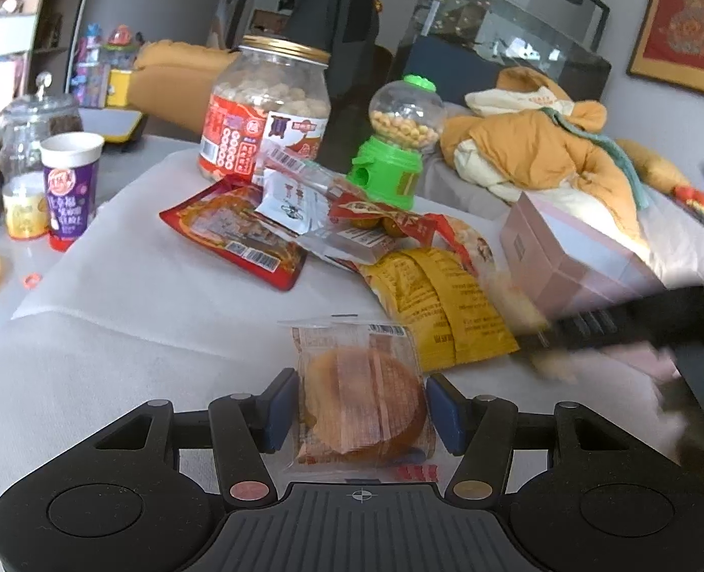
How far is it from the spot at (345, 86) over to the spot at (228, 3), in mm? Just the number. 3947
How far away does the spot at (345, 86) sit from the point where this was shot, in mm? Just the number. 1306
what's the gap in depth from the spot at (465, 236) to the spot at (576, 47)
(in mm) Just the number. 1034
Report the point-to-point distance between the spot at (465, 236) and the spot at (352, 279). (in mm) Just the number. 133
How far away from the viewer does the spot at (53, 290) sit, in mm? Just the number. 155
Give me the depth of the spot at (502, 469). (in mm) Just the number. 65
At what distance from the camera does the spot at (352, 279) appear, in mm? Just the number. 260
For this image, determine the depth of the spot at (228, 3). (in mm) Just the number. 3613
